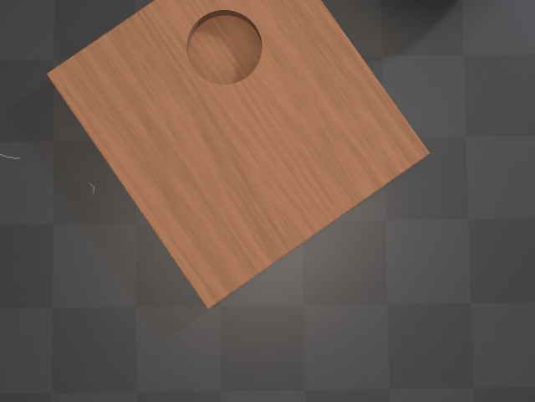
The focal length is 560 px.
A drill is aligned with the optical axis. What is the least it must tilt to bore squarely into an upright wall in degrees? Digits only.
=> 87
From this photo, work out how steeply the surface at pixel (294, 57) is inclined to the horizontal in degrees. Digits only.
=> 0
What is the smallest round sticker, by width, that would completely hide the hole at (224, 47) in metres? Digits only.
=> 0.04
